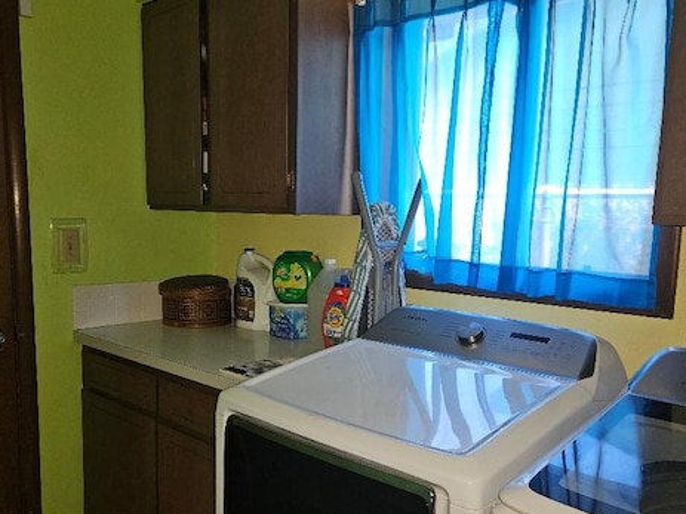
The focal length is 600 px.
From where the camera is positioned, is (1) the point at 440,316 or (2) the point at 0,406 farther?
(2) the point at 0,406

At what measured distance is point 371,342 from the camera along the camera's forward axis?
1526 mm

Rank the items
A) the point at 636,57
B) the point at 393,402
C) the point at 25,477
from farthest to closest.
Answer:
the point at 25,477, the point at 636,57, the point at 393,402

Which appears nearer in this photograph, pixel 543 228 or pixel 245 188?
pixel 543 228

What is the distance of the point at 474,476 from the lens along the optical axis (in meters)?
0.87

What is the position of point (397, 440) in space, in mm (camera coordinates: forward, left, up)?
(984, -91, -305)

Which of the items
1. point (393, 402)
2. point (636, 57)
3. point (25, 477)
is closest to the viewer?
point (393, 402)

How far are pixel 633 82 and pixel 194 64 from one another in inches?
56.4

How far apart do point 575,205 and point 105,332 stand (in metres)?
1.65

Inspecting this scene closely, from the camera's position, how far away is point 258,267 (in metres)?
2.36

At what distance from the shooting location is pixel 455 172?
6.05 ft

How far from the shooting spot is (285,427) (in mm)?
1125

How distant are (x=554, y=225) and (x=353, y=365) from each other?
0.70 m

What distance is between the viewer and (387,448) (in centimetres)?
97

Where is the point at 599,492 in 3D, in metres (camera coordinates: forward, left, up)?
(0.89, -0.39, -0.36)

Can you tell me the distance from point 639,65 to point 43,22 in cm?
186

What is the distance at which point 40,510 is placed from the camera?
214 cm

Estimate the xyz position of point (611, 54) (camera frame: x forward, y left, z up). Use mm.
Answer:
(1530, -664, 500)

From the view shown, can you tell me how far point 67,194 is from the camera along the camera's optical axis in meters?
2.19

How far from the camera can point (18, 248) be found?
2050mm

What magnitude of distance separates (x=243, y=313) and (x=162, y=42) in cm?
105

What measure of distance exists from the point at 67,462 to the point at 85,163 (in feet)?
3.66

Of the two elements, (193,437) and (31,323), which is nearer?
(193,437)
